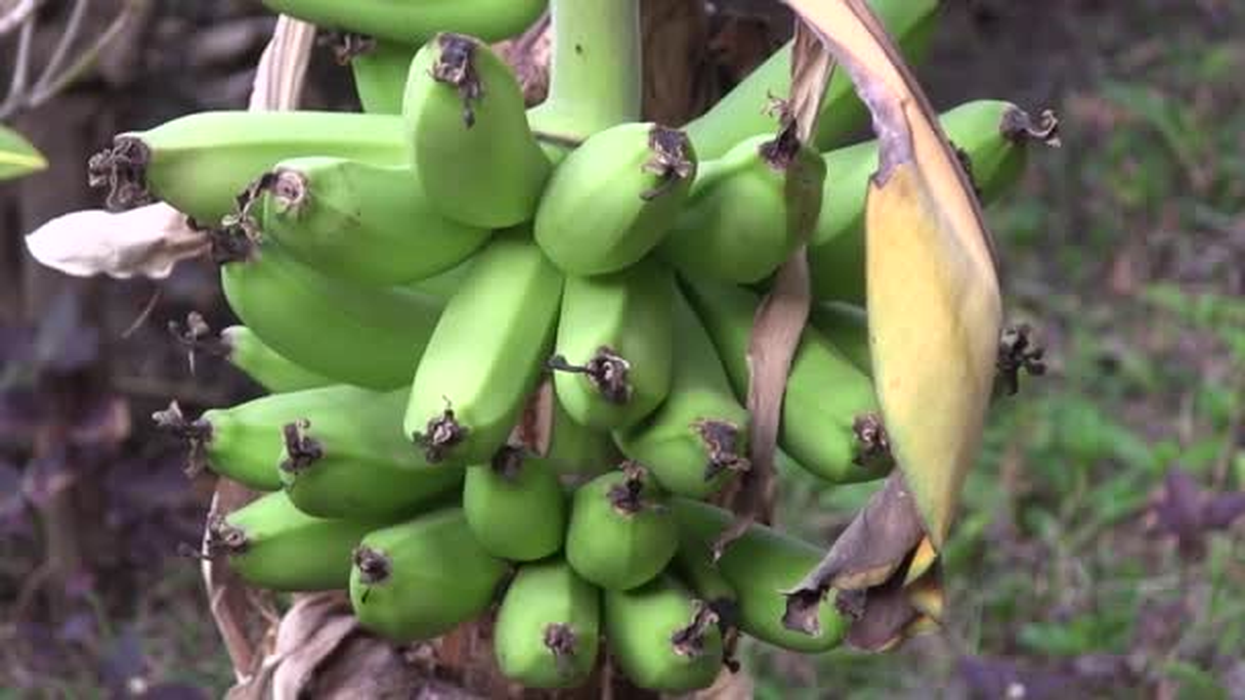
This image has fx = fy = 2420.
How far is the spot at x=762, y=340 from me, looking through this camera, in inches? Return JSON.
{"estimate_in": 30.5}
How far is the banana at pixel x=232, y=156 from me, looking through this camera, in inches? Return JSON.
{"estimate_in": 30.7}
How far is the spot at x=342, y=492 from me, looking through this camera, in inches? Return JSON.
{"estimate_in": 31.0}
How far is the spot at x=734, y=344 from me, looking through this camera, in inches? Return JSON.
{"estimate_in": 31.3}
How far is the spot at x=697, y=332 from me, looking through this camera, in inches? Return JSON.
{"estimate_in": 31.2}
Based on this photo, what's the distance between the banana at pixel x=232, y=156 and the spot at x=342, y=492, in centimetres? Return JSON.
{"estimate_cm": 11.4}
